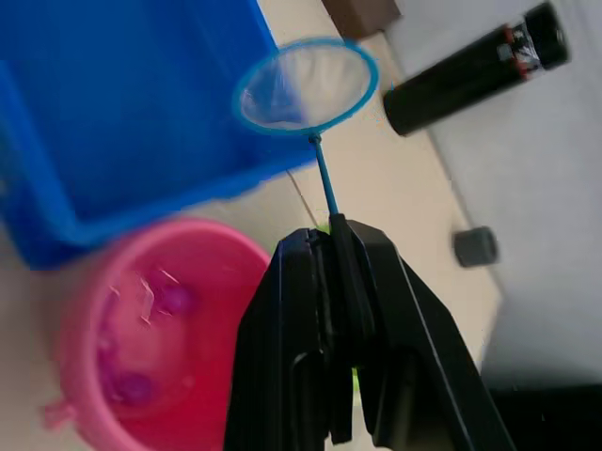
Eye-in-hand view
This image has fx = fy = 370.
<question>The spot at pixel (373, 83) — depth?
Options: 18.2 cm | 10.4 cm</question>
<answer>18.2 cm</answer>
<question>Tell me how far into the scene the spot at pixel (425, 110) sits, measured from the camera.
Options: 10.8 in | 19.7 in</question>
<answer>19.7 in</answer>
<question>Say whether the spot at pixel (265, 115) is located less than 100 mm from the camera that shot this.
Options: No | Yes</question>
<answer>No</answer>
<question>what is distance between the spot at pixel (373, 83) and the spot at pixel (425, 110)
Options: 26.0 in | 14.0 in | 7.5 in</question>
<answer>14.0 in</answer>
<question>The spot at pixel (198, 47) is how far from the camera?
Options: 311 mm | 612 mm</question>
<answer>311 mm</answer>
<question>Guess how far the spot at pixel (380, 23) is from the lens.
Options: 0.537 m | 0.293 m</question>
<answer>0.537 m</answer>
